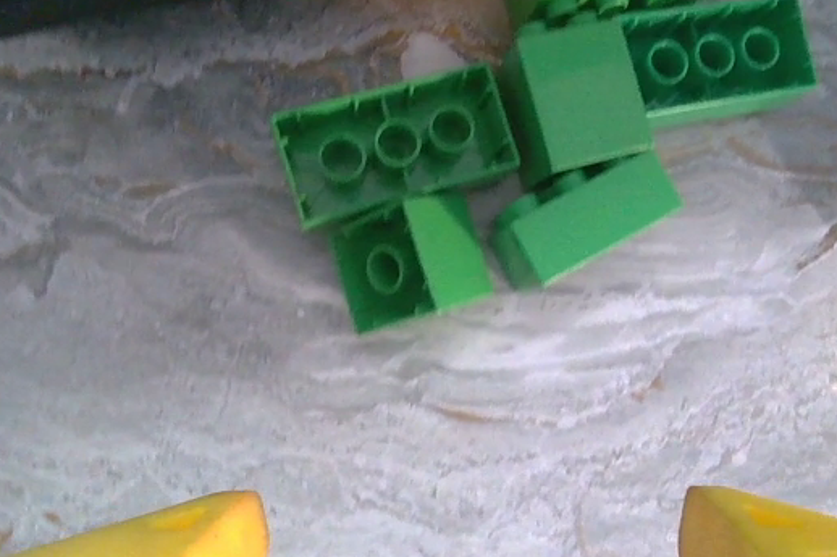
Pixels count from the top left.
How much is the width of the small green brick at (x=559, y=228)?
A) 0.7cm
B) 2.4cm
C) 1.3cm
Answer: B)
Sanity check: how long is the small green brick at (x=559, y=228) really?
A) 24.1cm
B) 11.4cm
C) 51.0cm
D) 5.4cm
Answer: D)
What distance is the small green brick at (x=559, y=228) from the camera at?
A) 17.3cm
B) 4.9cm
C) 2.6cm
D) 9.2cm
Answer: A)
